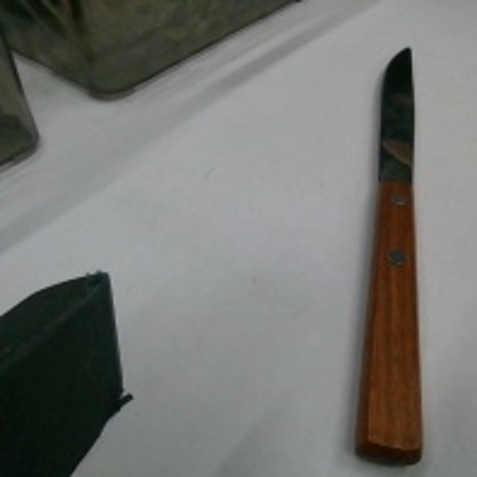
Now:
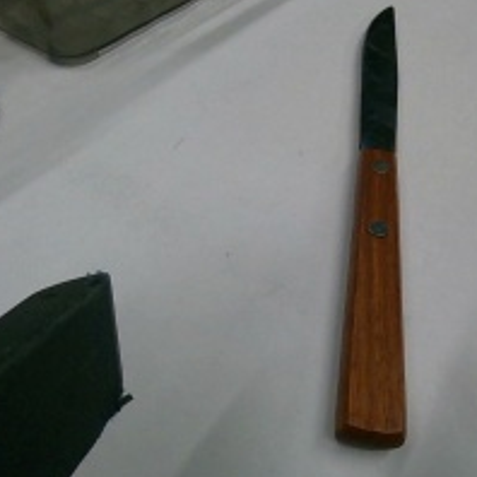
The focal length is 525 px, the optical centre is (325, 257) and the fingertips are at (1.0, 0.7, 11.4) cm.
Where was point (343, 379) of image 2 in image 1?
[363, 398]
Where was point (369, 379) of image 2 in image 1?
[388, 398]
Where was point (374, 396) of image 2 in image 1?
[393, 414]
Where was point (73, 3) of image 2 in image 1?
[114, 43]
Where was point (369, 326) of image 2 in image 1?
[388, 348]
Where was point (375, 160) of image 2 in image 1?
[393, 192]
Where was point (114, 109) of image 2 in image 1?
[149, 141]
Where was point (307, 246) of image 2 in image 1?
[328, 273]
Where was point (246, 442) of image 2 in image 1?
[271, 456]
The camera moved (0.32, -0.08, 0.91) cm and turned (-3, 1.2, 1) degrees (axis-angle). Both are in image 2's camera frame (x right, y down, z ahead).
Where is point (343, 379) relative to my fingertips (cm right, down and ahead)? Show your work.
Same point in image 1: (363, 398)
Lens distortion: small
With the camera's turn undone = (363, 398) rotated by (3, -1.2, -1) degrees = (354, 368)
Parallax in x = 354 - 343 = 11 px
Pixels from centre = 354 - 325 = 29 px
Depth = (focal length · move right - pixels from centre · move ahead) / parallax = (525 · 0.32 - 29 · 0.91) / 11 = (168 - 26.39) / 11 = 141.61 / 11 = 12.9 cm
Right of the camera = (x - centre x) · depth / focal length = (343 - 325) · 12.9 / 525 = 0.4 cm
Down from the camera = (y - centre y) · depth / focal length = (379 - 257) · 12.9 / 525 = 3.0 cm
Offset = (right, down, depth) - fingertips = (0.4, 3.0, 12.9) - (1.0, 0.7, 11.4) = (-0.6, 2.3, 1.5) cm
Between the fingers? no
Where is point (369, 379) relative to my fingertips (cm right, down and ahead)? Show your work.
Same point in image 1: (388, 398)
Lens distortion: small
With the camera's turn undone = (388, 398) rotated by (3, -1.2, -1) degrees = (378, 368)
Parallax in y = 368 - 379 = -11 px
Pixels from centre = 368 - 257 = 111 px
Depth = (focal length · move down - pixels from centre · move ahead) / parallax = (525 · (-0.08) - 111 · 0.91) / (-11) = (-42 - 101.01) / (-11) = -143.01 / (-11) = 13.0 cm
Right of the camera = (x - centre x) · depth / focal length = (369 - 325) · 13.0 / 525 = 1.1 cm
Down from the camera = (y - centre y) · depth / focal length = (379 - 257) · 13.0 / 525 = 3.0 cm
Offset = (right, down, depth) - fingertips = (1.1, 3.0, 13.0) - (1.0, 0.7, 11.4) = (0.1, 2.3, 1.6) cm
Between the fingers? no
